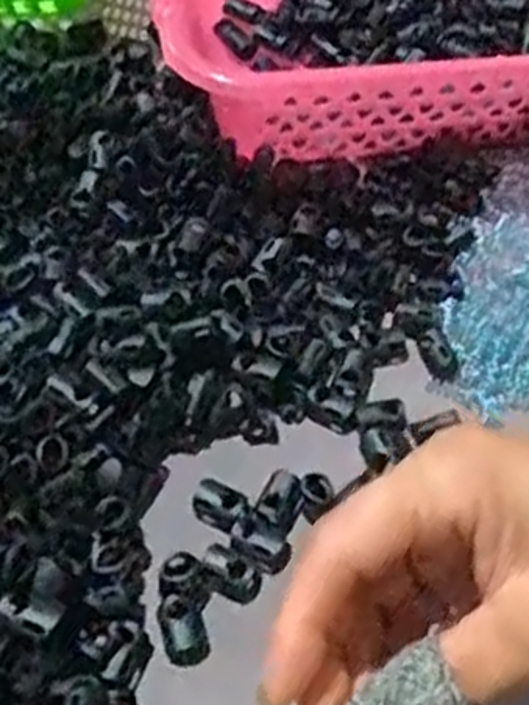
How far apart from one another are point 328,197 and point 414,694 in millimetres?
251

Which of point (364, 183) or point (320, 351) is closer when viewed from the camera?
point (320, 351)

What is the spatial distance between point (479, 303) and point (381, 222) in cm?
5.9

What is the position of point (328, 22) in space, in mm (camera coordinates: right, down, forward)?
(33, -172, 509)

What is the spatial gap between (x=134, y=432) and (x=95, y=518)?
0.036m

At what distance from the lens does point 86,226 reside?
1.460 ft

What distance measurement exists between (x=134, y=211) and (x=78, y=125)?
0.052 metres

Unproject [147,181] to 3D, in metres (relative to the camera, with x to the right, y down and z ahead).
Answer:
(-0.052, -0.077, 0.452)

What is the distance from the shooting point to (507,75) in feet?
1.412

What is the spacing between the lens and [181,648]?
1.162ft

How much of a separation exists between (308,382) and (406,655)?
150mm

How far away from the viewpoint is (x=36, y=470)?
37.0 cm

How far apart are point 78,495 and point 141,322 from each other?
76mm

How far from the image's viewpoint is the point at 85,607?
349 millimetres

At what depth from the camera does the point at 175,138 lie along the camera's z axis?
45.9cm

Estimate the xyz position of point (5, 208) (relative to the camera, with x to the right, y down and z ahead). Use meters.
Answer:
(-0.112, -0.064, 0.449)

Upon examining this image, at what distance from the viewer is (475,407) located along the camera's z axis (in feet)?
1.358

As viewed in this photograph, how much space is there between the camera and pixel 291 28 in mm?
525

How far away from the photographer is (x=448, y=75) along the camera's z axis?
42.7cm
